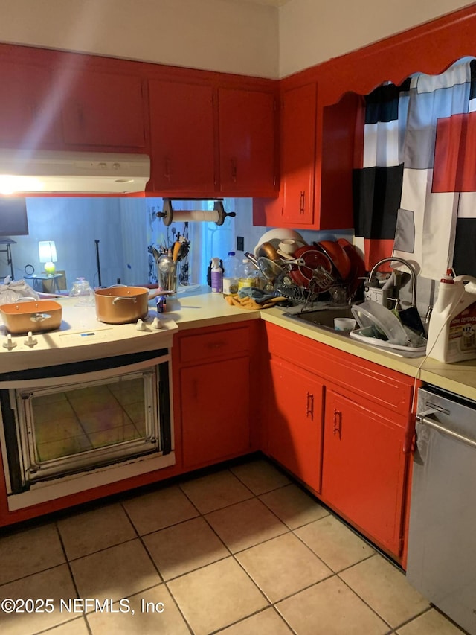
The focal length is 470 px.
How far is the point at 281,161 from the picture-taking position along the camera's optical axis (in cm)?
271

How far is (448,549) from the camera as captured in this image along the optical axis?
5.11 feet

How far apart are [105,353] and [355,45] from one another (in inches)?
69.5

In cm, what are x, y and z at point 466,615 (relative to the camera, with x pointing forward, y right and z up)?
(153, 74, -97)

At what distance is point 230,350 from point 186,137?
44.2 inches

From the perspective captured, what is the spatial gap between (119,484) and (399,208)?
1.88 meters

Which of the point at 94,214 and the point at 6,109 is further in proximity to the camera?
the point at 94,214

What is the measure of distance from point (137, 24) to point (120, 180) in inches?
31.0

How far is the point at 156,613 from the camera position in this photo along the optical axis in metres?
1.69

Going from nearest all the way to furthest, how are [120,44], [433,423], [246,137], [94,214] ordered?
[433,423] < [120,44] < [246,137] < [94,214]

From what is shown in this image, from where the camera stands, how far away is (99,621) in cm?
165

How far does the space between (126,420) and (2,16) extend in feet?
5.97

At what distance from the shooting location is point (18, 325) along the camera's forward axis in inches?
78.9

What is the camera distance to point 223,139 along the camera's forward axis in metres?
2.54

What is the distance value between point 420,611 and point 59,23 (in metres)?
2.77

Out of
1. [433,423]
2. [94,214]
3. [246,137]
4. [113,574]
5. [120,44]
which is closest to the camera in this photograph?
[433,423]

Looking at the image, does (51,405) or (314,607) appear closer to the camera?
(314,607)

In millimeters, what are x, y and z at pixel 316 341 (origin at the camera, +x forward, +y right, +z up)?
(2082, 347, -105)

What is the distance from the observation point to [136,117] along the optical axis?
2.29 m

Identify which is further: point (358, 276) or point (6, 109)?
point (358, 276)

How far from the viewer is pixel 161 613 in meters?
1.69

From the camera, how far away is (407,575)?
5.73 feet

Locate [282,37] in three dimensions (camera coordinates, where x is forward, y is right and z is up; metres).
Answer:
(2.58, 0.24, 1.53)
